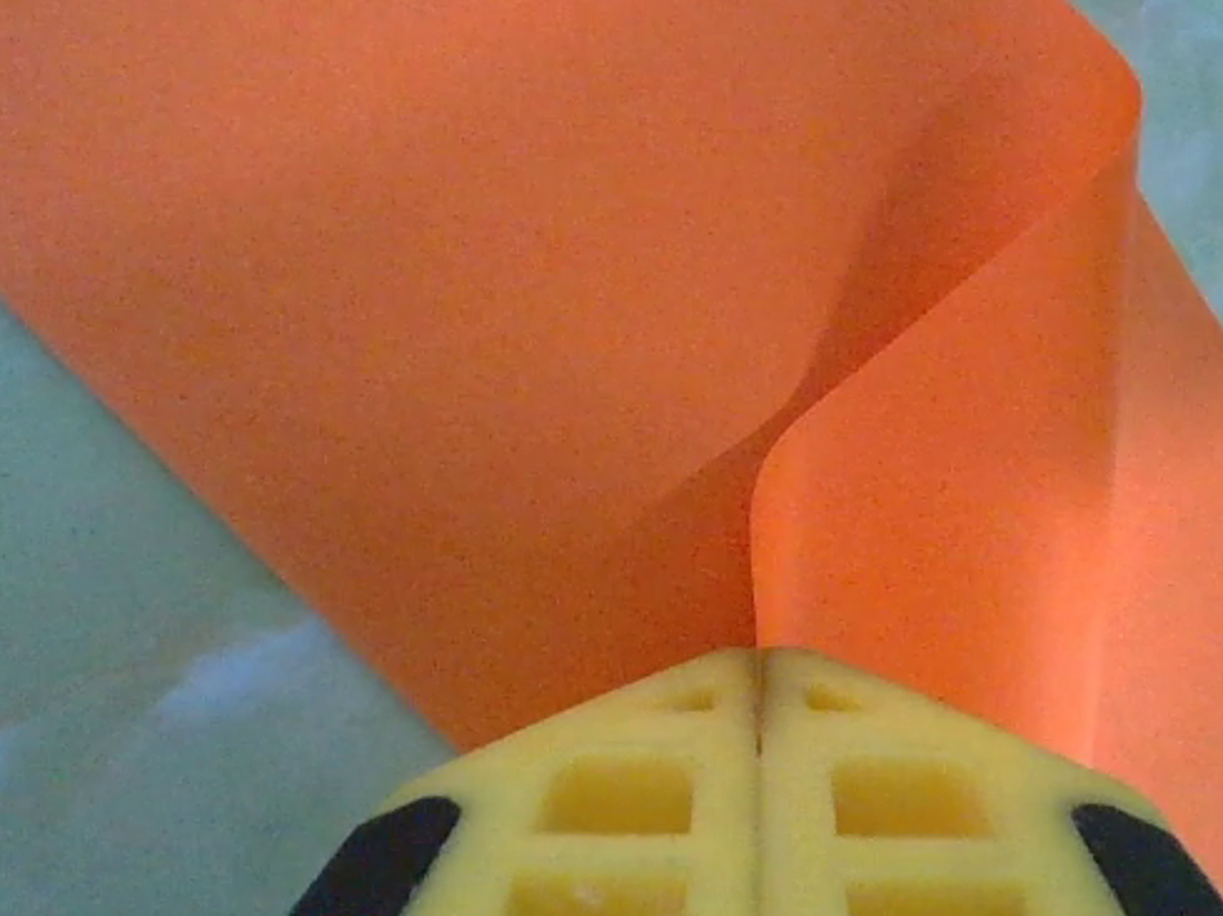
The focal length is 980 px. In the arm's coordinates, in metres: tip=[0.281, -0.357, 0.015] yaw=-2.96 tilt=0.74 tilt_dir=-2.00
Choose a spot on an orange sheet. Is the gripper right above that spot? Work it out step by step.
Orange sheet: pixel (552, 160)
Going straight down, the gripper lands at: (753, 637)
Gap right in the image ≈ -0.021 m
Gap up in the image ≈ 0.045 m
Image right, in the arm's axes = (cos(yaw), sin(yaw)) = (cos(-2.96), sin(-2.96)) = (-0.984, -0.181)
Image up, in the arm's axes = (-sin(yaw), cos(yaw)) = (0.181, -0.984)
Move = gap right * image right + gap up * image up = -0.021 * (-0.984, -0.181) + 0.045 * (0.181, -0.984) = (0.029, -0.040) m
New position = tip + move = (0.281, -0.357) + (0.029, -0.040) = (0.310, -0.397) m
Distance to move = sqrt(0.029^2 + (-0.040)^2) = 0.049 m
Lined up (within 0.02 m)? 0.049 >= 0.02, so no
